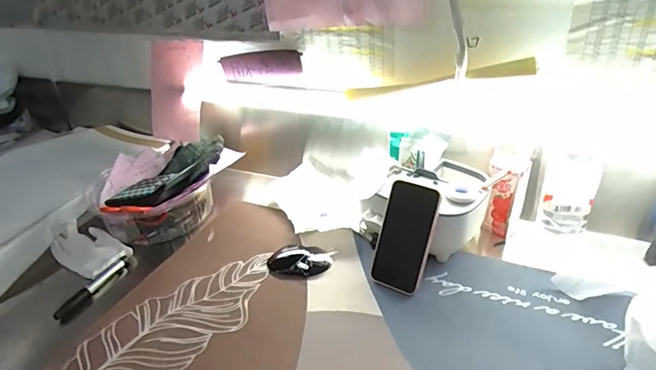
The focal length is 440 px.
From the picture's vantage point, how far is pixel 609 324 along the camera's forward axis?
57.4cm

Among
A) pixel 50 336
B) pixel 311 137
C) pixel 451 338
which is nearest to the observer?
pixel 451 338

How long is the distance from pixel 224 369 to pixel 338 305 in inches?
6.85

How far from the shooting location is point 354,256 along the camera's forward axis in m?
0.712

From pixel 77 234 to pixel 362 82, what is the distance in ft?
1.901

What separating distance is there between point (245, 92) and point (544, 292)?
26.22 inches

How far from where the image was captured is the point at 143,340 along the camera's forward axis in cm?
59.1

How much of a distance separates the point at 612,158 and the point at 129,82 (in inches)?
47.06

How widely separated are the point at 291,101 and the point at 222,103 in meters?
0.167

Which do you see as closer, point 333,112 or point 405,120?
point 405,120

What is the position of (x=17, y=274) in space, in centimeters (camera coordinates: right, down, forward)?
(-50.5, 14.6, 71.3)

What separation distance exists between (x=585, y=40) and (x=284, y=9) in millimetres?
497

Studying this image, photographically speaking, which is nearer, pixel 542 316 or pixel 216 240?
pixel 542 316

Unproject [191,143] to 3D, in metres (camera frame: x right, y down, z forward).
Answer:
(-0.283, -0.087, 0.907)

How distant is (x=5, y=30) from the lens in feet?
3.810

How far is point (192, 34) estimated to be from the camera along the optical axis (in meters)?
0.953

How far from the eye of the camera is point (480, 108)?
2.434 feet

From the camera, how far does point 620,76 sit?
2.056 ft

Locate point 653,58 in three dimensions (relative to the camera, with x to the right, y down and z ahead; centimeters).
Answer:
(45.1, -17.5, 59.9)

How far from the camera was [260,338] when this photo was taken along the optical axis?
574 millimetres

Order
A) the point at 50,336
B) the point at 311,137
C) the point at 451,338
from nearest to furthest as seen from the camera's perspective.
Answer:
the point at 451,338
the point at 50,336
the point at 311,137

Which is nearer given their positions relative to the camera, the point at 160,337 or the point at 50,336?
the point at 160,337

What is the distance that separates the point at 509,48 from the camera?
67.5 centimetres
